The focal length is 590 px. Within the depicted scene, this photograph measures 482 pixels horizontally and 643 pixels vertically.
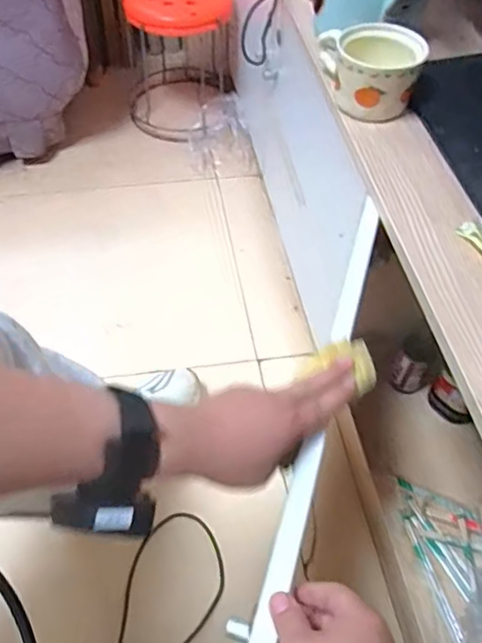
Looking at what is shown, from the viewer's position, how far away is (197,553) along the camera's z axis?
862mm

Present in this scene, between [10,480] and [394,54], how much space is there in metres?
0.657

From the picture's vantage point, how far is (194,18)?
129.2 cm

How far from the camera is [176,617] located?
0.810 meters

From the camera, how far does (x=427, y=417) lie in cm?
95.7

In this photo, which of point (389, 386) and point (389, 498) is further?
point (389, 386)

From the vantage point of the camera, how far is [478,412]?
488 mm

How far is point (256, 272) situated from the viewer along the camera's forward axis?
123.7 centimetres

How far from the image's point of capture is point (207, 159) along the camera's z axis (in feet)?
4.761

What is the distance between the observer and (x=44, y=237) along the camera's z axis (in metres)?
1.323

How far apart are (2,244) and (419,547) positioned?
1039 millimetres

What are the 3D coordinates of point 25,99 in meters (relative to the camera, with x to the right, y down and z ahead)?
(-0.481, -0.496, 1.306)

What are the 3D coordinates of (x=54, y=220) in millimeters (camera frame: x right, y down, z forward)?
(-430, -233, 1346)

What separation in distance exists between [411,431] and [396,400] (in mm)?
54

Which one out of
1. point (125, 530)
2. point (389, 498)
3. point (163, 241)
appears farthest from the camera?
point (163, 241)

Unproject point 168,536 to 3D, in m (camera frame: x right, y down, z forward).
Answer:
(-0.108, 0.318, 0.880)

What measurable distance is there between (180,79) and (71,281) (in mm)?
728

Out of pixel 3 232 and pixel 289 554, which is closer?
pixel 289 554

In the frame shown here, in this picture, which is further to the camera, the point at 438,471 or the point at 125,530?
the point at 438,471

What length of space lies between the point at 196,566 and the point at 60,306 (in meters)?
0.617

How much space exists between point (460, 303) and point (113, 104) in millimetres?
1346

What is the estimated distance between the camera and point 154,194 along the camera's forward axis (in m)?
1.388

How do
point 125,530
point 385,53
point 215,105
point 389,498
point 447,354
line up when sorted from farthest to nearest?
point 215,105, point 389,498, point 385,53, point 447,354, point 125,530
